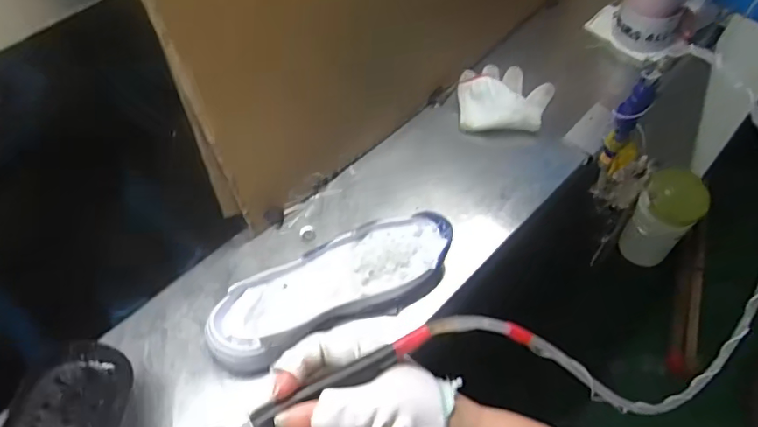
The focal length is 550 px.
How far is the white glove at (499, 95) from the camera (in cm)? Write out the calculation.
Endpoints: (457, 92), (555, 92)
Actual size ≈ 13.5 cm
Size in pixels = 555 - 457 = 98 px
Depth = focal length * actual size / size in pixels = 550 * 13.5 / 98 = 75.8 cm
